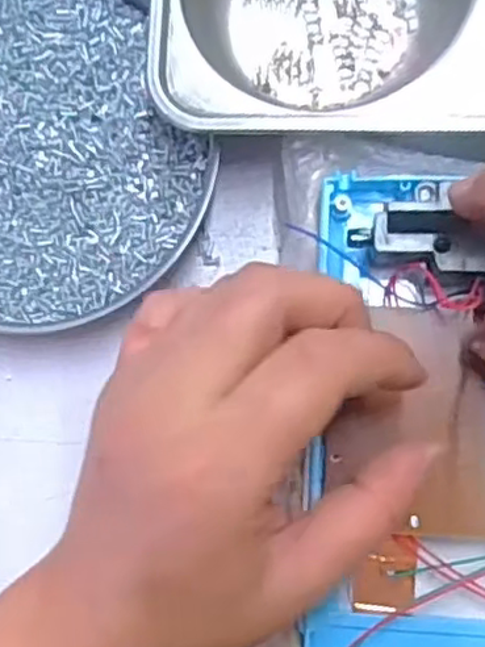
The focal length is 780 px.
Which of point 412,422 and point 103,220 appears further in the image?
point 103,220

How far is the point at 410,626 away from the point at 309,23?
22.0 centimetres

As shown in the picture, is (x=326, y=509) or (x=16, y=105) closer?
(x=326, y=509)

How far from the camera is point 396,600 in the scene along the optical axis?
249 mm

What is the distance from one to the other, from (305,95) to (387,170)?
53mm

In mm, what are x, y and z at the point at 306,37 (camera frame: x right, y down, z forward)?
(24, -106, 306)

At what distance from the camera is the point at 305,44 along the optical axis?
30.6 cm

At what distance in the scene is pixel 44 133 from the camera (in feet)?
0.999

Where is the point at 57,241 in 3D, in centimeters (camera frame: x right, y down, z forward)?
(-7.1, -3.1, 30.1)

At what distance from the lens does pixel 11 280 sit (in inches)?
11.59

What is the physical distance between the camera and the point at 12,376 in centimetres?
30.5

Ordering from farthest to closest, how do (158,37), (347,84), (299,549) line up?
(347,84) > (158,37) > (299,549)

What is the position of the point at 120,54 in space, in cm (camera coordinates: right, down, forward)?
(-4.6, -10.0, 30.1)

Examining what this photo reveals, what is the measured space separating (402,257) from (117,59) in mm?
132

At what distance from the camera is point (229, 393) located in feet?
0.637

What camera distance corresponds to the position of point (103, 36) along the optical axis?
30.3cm

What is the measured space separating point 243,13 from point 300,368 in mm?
168

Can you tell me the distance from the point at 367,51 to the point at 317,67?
0.063ft

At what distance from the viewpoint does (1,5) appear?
0.306 m

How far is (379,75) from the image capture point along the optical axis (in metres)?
0.303

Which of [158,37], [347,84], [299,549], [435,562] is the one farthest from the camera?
[347,84]

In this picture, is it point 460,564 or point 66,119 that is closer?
point 460,564

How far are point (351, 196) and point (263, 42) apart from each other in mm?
80
